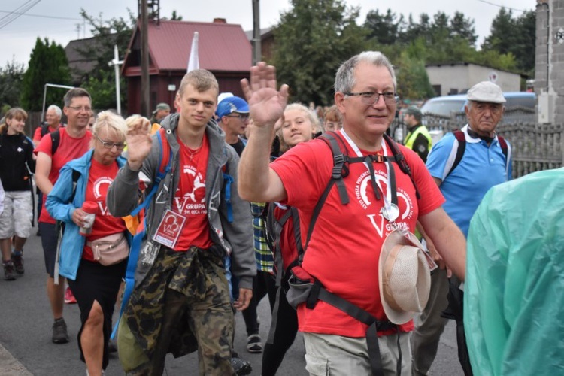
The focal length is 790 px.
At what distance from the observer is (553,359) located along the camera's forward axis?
2.06m

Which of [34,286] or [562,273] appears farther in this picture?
[34,286]

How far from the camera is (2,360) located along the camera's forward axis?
633 cm

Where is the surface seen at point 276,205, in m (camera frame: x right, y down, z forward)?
(-0.03, 0.10, 4.52)

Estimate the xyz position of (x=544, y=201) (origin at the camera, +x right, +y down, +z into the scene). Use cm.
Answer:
(70, 4, 211)

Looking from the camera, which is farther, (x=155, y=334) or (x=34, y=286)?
(x=34, y=286)

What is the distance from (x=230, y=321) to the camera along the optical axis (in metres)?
4.54

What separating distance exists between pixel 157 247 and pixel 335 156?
155cm

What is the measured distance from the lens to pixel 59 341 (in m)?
6.87

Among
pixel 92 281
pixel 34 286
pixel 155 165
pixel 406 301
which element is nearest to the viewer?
pixel 406 301

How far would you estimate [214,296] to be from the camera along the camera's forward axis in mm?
4551

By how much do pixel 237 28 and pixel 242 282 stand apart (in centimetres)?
4217

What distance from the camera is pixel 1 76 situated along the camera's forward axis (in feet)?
173

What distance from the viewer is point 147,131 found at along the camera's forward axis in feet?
13.2

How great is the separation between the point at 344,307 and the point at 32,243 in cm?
999

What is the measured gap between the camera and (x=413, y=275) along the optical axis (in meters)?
3.22

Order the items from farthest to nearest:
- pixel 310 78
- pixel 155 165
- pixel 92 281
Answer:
pixel 310 78, pixel 92 281, pixel 155 165

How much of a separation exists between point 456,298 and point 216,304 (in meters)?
1.41

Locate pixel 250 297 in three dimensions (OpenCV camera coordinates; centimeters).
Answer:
(-20, 67, 485)

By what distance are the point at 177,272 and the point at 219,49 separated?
40.8 meters

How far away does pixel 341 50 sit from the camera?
1276 inches

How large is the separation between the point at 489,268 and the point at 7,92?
53537 mm

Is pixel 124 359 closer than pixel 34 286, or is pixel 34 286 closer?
pixel 124 359
